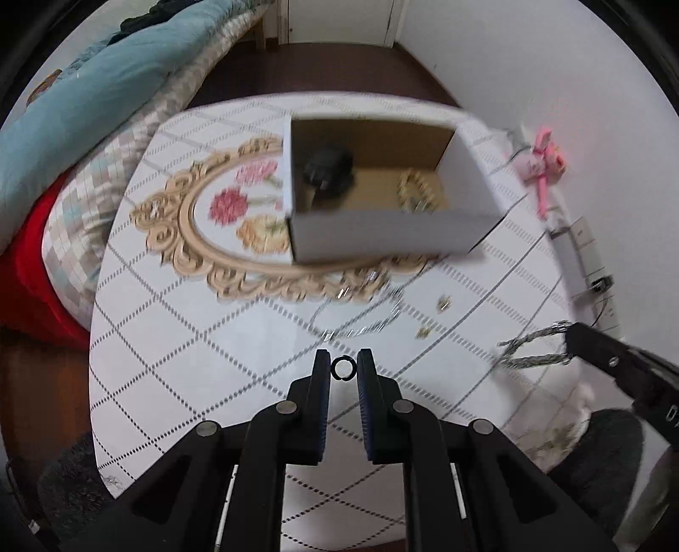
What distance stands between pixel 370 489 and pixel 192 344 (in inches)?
7.44

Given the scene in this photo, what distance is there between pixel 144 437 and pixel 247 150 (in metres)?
0.33

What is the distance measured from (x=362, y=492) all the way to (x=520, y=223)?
1.133 feet

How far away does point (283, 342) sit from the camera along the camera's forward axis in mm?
199

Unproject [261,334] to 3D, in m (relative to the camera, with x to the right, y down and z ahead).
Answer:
(-0.063, 0.037, 0.199)

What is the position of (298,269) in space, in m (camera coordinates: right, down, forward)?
(-0.037, -0.016, 0.221)

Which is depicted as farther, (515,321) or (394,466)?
(515,321)

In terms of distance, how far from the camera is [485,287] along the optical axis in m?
0.23

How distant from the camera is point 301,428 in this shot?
0.07 meters

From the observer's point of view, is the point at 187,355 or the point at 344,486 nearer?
the point at 344,486

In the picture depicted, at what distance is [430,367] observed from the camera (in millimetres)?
202

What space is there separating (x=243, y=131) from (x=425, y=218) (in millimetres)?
266

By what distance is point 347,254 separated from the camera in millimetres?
220

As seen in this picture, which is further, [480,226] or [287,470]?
[480,226]

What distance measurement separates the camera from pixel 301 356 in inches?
7.76

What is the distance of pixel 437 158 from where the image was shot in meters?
0.26

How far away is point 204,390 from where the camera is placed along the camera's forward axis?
0.18 m
